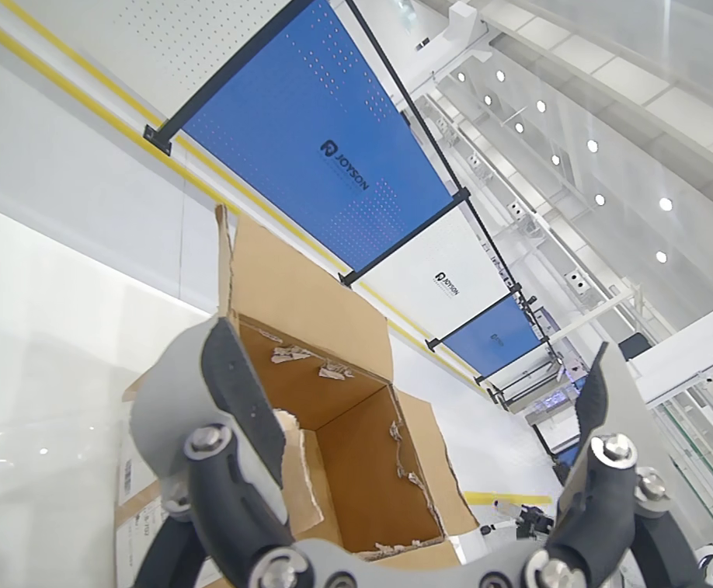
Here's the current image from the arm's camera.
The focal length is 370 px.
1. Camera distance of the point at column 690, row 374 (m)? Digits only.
5.09
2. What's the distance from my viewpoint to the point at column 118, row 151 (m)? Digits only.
1.74
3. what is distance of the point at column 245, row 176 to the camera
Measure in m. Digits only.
2.28
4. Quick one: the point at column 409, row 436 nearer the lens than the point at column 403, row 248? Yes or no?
yes
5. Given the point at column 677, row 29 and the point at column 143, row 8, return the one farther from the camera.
point at column 677, row 29
